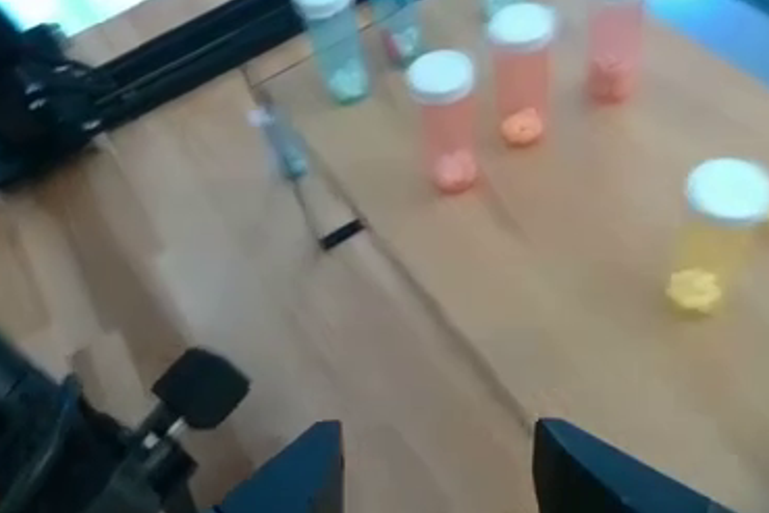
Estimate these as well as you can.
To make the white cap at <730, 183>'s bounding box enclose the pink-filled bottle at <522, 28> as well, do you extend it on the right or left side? left
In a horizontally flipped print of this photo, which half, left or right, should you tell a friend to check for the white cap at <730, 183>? left
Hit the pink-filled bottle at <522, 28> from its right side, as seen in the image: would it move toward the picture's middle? yes
